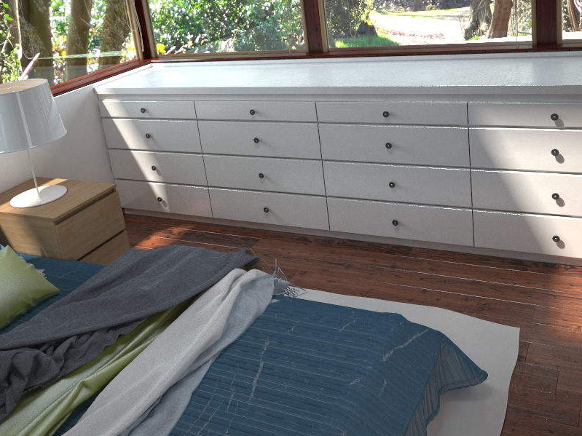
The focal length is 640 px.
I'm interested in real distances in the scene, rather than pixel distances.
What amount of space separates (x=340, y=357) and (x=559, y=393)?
807 mm

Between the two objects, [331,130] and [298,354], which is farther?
[331,130]

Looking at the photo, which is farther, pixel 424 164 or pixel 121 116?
pixel 121 116

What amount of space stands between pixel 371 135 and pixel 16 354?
1.91 m

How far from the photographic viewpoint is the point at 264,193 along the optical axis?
3672 millimetres

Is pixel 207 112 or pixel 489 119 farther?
pixel 207 112

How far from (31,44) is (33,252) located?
1222mm

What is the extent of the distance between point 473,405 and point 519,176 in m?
1.13

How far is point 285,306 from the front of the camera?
2485mm

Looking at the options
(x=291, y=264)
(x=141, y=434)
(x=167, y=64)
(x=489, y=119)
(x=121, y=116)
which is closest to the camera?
(x=141, y=434)

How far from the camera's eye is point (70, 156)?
384cm

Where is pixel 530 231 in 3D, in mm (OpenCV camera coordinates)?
(1126, 56, 3055)

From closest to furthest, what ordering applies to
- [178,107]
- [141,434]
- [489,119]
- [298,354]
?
[141,434], [298,354], [489,119], [178,107]

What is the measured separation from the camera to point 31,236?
10.2 feet

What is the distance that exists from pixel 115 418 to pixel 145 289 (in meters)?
0.53

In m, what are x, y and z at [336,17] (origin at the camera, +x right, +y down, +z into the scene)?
(0.28, -1.22, 3.76)

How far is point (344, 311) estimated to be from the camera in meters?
2.41

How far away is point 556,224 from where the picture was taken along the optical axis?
2.98 meters

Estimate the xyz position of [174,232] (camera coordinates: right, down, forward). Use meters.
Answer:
(-0.71, 0.08, 3.94)

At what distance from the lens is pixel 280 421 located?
6.38 feet

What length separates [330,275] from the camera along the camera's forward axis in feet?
10.7

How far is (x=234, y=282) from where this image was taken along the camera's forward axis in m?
2.52

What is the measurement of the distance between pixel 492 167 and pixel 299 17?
5.27ft
